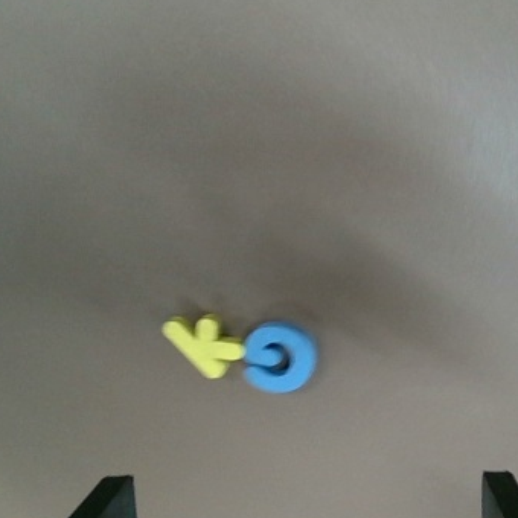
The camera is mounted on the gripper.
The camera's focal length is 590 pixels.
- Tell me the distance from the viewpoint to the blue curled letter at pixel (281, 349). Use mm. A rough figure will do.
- 267 millimetres, roughly.
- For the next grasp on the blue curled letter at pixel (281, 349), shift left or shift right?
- That's left.
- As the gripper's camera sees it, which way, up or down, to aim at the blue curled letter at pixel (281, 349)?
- I'd say up.
